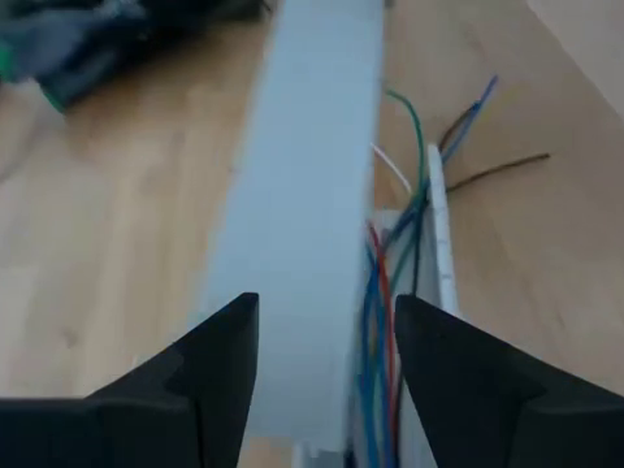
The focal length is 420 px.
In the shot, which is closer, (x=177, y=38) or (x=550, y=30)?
(x=550, y=30)

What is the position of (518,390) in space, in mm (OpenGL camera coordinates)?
(30, -23, -61)

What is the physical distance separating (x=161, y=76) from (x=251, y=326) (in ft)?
1.06

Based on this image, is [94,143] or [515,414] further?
[94,143]

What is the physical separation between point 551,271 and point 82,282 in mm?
243

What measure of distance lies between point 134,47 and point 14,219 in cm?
17.1

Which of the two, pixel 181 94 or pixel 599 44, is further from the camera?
pixel 181 94

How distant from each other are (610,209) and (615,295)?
46 millimetres

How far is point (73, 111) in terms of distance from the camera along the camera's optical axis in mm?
343

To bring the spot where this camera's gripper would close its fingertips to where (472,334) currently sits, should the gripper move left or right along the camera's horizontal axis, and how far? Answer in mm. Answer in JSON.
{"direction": "right", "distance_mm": 25}

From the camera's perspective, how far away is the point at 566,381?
0.210ft

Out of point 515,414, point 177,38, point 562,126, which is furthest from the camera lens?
point 177,38

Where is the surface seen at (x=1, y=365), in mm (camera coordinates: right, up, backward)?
(-163, -70, -212)

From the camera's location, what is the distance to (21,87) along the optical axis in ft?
1.26

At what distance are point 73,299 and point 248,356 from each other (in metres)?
0.19

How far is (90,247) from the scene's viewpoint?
24.9 cm

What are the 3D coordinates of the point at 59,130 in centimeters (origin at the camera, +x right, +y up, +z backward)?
(-20.5, 8.3, -33.0)

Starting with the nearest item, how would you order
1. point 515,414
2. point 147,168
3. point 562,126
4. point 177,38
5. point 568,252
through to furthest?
1. point 515,414
2. point 568,252
3. point 562,126
4. point 147,168
5. point 177,38

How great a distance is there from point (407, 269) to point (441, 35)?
0.20m

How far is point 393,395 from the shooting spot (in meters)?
0.17

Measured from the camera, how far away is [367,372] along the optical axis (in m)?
0.18

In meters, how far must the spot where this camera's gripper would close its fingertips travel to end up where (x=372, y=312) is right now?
0.09

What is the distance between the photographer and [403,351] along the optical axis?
10.2 cm

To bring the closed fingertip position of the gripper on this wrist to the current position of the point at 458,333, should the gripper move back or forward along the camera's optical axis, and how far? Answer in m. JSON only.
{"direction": "back", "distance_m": 0.028}

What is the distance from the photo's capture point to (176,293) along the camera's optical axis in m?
0.22

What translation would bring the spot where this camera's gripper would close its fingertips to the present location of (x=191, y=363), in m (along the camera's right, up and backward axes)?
(-0.025, -0.001, 0.044)

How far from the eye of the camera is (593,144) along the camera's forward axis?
0.23 metres
